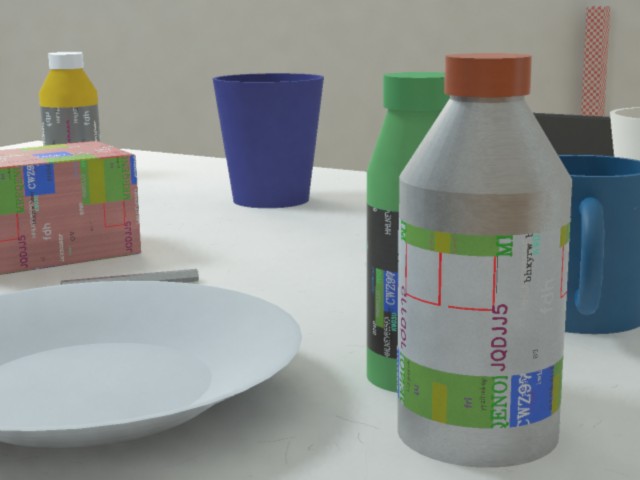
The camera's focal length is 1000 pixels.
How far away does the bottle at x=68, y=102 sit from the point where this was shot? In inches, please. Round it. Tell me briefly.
About 35 in.
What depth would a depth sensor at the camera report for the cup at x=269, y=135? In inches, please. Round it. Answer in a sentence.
The depth is 30 in.
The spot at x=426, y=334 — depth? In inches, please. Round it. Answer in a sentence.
Its depth is about 14 in.
